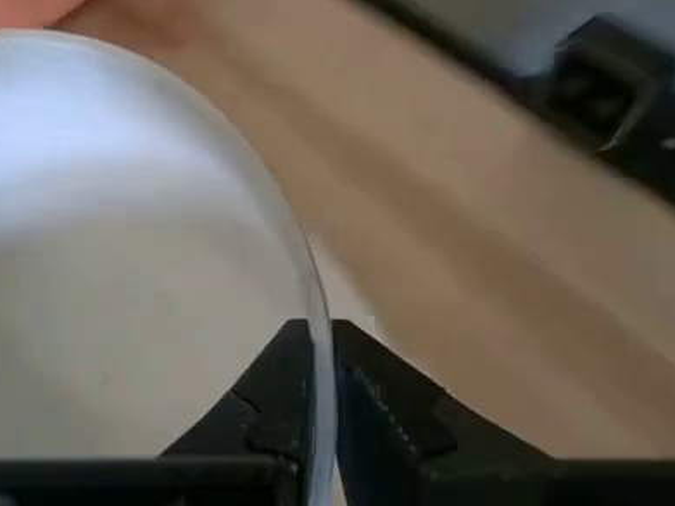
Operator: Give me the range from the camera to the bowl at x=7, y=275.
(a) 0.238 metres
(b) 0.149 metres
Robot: b
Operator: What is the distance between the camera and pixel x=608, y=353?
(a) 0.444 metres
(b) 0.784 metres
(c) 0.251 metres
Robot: c
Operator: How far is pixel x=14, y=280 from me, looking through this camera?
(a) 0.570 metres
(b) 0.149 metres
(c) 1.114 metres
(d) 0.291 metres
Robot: b
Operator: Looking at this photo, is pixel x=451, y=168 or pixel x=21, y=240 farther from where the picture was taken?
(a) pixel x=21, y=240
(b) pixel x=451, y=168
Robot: b
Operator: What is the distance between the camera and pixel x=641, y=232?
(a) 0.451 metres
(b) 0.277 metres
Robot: b
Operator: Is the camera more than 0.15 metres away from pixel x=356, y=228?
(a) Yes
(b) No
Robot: a
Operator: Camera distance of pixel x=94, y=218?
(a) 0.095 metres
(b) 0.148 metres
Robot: b
